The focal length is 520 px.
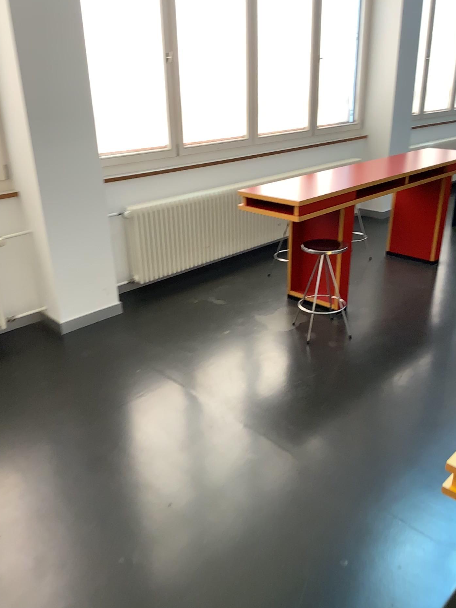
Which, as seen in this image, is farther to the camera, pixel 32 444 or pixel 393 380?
pixel 393 380

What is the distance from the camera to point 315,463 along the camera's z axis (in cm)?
225

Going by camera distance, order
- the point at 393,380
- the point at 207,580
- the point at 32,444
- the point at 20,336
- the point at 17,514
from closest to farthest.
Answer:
the point at 207,580, the point at 17,514, the point at 32,444, the point at 393,380, the point at 20,336

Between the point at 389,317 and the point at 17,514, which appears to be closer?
the point at 17,514

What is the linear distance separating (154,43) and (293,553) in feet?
11.9

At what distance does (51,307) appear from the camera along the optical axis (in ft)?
11.5

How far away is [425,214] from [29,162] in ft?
10.4

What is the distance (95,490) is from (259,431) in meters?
0.78

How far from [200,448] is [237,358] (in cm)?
86

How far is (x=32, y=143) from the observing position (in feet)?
9.88

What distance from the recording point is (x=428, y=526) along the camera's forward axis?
6.31 ft

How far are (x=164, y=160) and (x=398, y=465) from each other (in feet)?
9.49

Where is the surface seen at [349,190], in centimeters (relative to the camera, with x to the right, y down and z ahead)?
(79, -74, 338)

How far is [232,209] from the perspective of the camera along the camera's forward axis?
14.7ft

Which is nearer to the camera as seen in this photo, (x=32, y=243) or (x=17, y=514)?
(x=17, y=514)

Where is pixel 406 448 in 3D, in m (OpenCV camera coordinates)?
(0.79, 0.64, 2.32)

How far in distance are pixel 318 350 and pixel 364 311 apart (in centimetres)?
70

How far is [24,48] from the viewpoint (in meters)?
2.83

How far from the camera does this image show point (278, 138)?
16.2 feet

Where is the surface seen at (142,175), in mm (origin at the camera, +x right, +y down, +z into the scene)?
(-662, -993, 3994)

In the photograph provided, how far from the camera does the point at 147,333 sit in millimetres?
3465

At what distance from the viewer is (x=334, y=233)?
348cm

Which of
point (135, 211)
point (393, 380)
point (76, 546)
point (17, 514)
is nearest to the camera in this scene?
point (76, 546)
